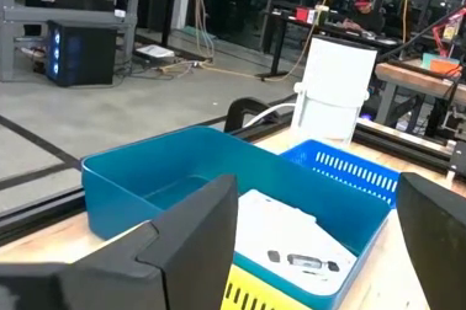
fingertips → the yellow slotted tray located at [263, 309]: 7.7 inches
end effector to the blue plastic bin located at [171, 174] axial: 12.9 inches
shift to point the fingers at the white card located at [289, 241]: 0.3 inches to the left / 6.8 inches down
the blue plastic bin located at [171, 174] left/right from fingers: 5.7 inches to the left
